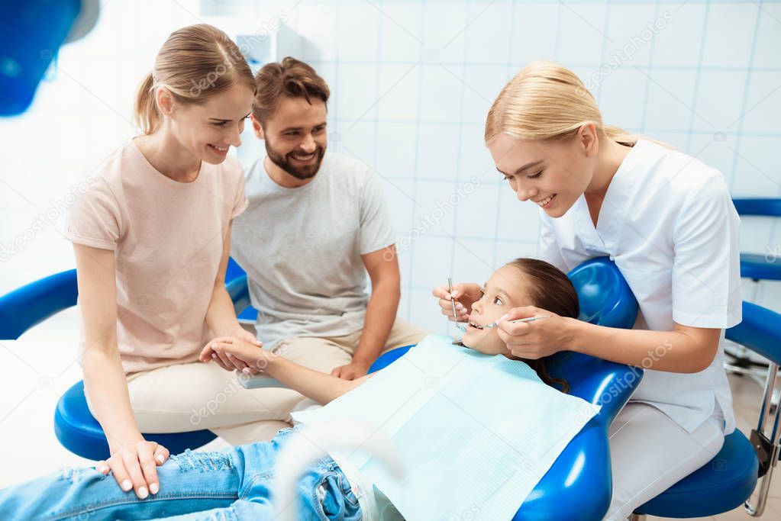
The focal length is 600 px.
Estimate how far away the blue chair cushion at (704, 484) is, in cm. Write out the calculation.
Edges: (635, 514), (739, 430)
True size ≈ 24.3 cm
Apparent size = √((739 − 635)² + (514 − 430)²) = 134 px
Depth = focal length × true size / apparent size = 600 × 24.3 / 134 = 108.8 cm
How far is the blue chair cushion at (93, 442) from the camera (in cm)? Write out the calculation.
Edges: (61, 396), (197, 448)
True size ≈ 30.8 cm
Apparent size = √((197 − 61)² + (448 − 396)²) = 146 px
Depth = focal length × true size / apparent size = 600 × 30.8 / 146 = 126.6 cm
